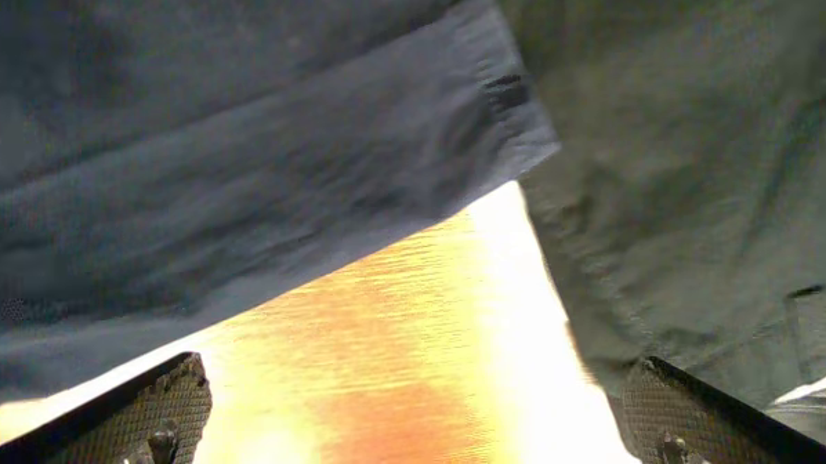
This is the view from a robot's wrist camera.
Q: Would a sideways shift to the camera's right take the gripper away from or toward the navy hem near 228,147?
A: away from
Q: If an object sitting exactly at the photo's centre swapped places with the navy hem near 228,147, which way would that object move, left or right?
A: left
